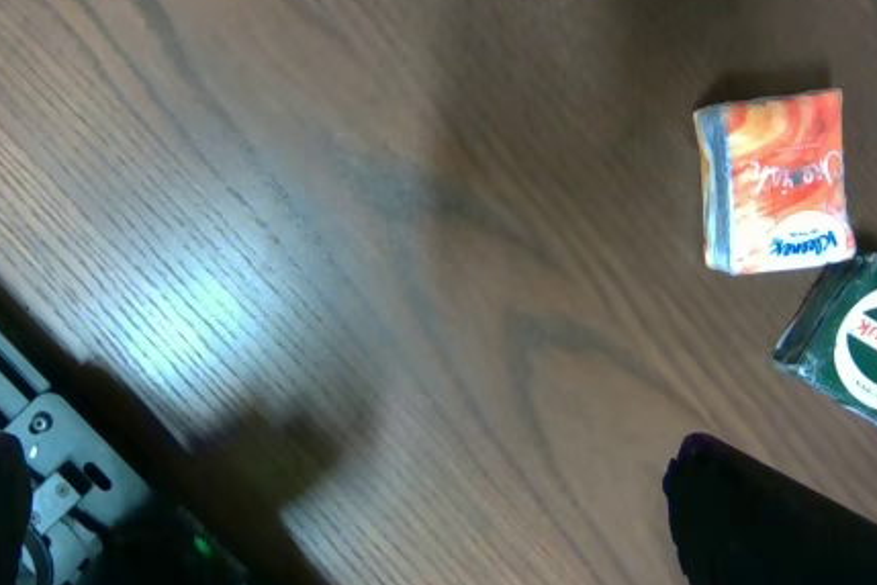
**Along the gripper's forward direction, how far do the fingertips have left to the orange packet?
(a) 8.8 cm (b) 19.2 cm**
b

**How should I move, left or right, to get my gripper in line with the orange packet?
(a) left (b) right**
b

